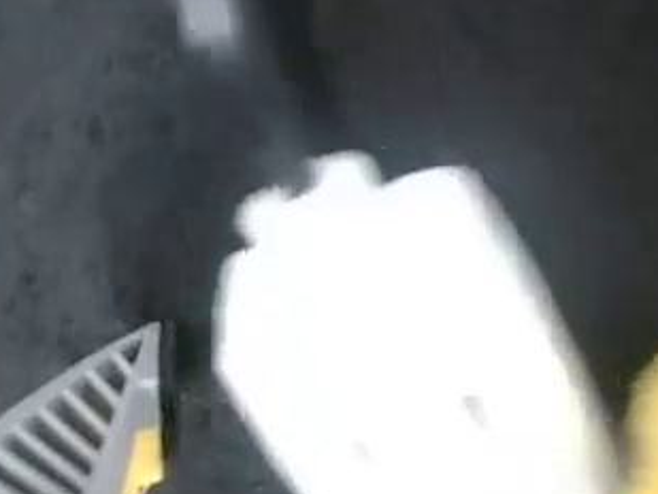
- the socket at 416,412 observed depth: 10.4 cm
- the spot at pixel 5,446 depth value: 9.9 cm
- the spot at pixel 556,192 camera depth: 10.9 cm
- depth to the spot at pixel 47,260: 11.0 cm
- distance the socket at 416,412 to the spot at pixel 5,446: 4.3 cm
- estimated 3D distance, the spot at pixel 333,307 to the spot at pixel 92,120: 3.2 cm
- lens-to-spot at pixel 99,397 distance: 10.7 cm
